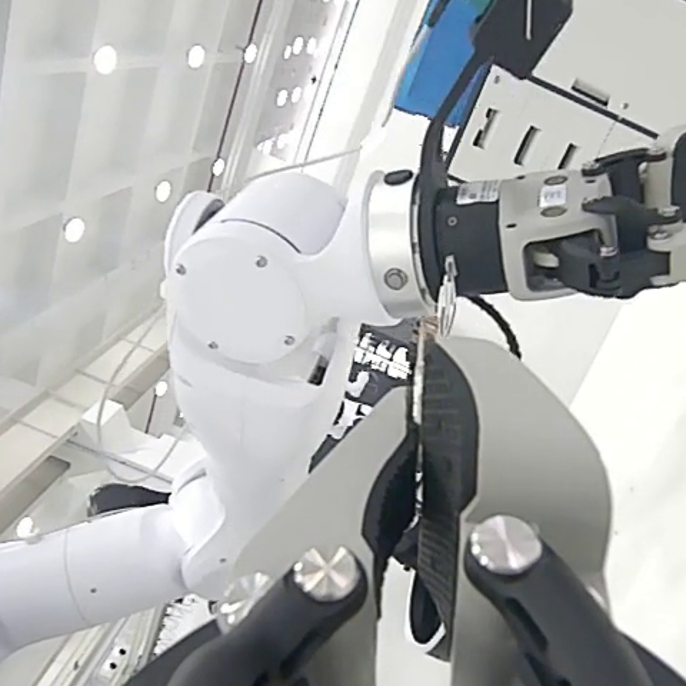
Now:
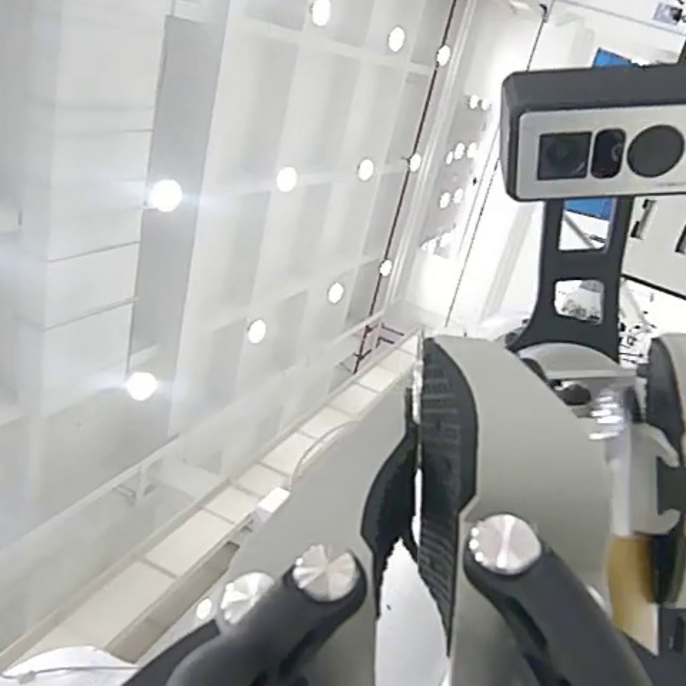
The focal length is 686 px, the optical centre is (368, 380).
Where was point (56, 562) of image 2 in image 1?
out of view
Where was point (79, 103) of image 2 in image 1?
out of view
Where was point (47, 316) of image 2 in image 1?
out of view
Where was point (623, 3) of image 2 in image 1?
out of view
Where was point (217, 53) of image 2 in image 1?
out of view
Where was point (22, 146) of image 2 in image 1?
out of view
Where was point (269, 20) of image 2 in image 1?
out of view
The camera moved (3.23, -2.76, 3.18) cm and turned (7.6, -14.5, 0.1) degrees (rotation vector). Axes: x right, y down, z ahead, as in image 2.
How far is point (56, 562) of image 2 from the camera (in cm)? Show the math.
In image 1: out of view, so can't triangulate
Depth ≈ 440.4 cm
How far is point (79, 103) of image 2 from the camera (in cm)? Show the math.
In image 1: out of view, so can't triangulate
Depth ≈ 337.9 cm
